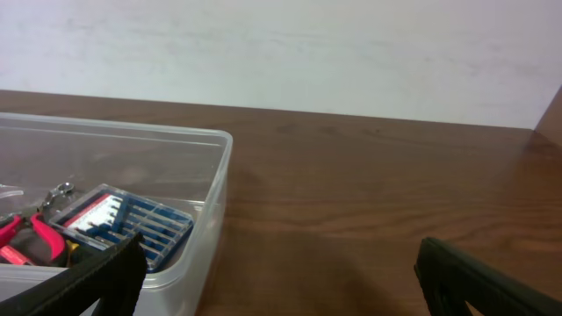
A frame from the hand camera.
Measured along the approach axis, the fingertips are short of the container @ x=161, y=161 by 23 centimeters.
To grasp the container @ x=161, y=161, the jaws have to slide left.
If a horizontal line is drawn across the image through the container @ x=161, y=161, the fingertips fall below it.
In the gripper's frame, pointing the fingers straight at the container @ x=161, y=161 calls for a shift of 14 centimeters left and 7 centimeters down.
